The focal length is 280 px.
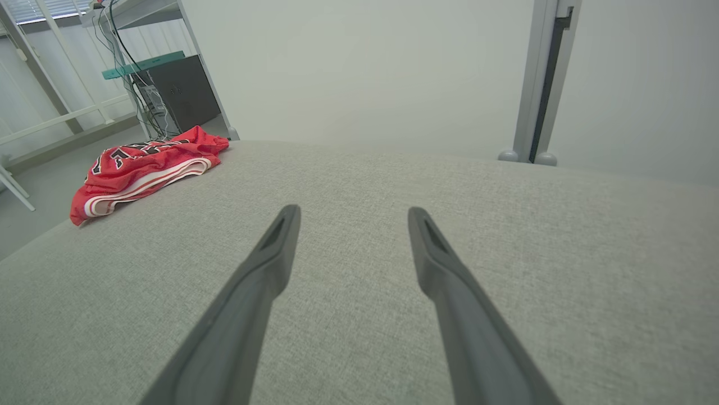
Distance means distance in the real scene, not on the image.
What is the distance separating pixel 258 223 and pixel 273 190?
6.4 centimetres

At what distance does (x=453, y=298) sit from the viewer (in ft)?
0.236

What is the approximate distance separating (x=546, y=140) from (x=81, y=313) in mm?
713

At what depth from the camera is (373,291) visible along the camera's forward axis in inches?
7.48

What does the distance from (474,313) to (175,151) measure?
480mm

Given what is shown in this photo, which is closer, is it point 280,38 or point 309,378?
point 309,378

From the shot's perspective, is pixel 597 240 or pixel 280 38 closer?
pixel 597 240

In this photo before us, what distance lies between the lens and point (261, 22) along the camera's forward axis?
72.8cm

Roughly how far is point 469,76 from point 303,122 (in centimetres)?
49.3

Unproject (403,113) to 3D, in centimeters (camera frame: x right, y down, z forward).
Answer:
(10.8, -20.2, 65.5)

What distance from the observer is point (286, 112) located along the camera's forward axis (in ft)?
2.828

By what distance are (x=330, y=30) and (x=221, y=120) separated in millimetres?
1763

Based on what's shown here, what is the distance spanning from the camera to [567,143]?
522 mm

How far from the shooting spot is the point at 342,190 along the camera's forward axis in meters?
0.308

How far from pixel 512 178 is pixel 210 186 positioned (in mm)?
373

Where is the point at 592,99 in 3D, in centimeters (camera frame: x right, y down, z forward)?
(41.0, -17.2, 46.6)

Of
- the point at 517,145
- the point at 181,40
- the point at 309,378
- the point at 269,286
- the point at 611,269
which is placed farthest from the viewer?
the point at 181,40

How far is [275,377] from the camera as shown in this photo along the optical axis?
15.6 cm

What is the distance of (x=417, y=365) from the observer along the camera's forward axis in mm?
148

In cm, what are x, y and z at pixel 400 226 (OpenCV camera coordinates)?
(3.7, 2.5, 24.2)

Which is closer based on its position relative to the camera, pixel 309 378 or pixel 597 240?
pixel 309 378

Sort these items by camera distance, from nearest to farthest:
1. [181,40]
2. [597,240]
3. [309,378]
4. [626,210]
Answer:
[309,378], [597,240], [626,210], [181,40]

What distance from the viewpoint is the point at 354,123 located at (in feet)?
2.449
